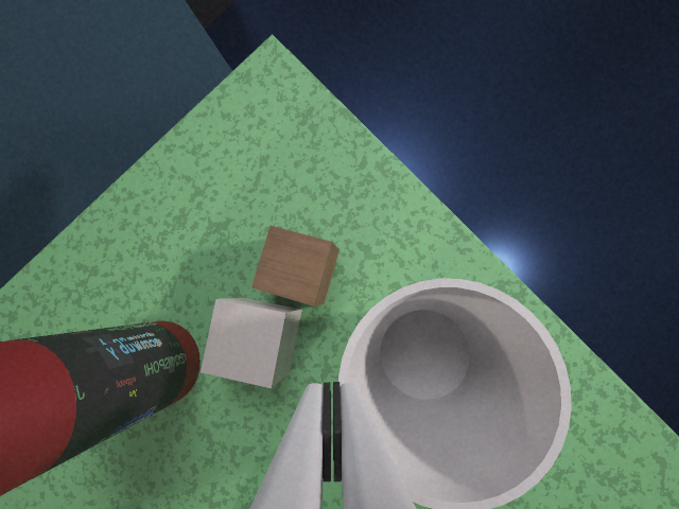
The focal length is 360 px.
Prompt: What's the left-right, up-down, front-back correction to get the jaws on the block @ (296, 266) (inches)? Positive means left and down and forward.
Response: [+0.7, -0.7, +3.0]

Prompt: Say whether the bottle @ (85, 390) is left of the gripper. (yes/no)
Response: yes

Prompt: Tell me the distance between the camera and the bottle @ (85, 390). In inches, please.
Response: 5.0

